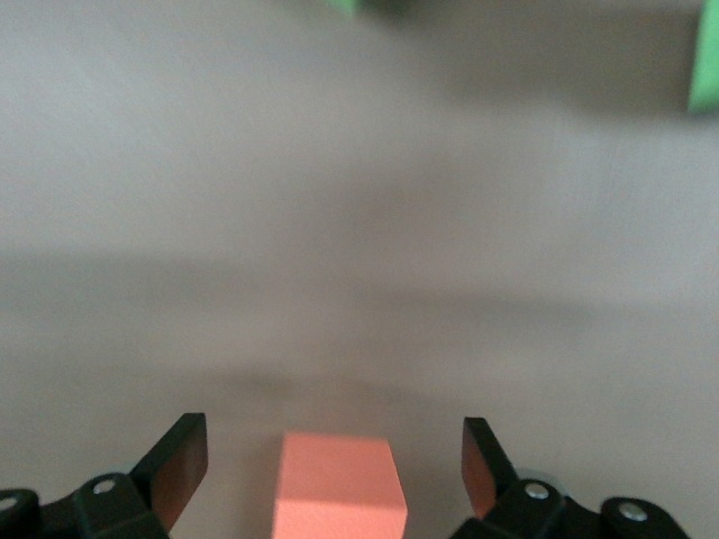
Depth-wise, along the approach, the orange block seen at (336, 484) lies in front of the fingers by 3.1 cm.
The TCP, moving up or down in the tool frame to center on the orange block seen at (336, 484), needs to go 3.7 cm down.
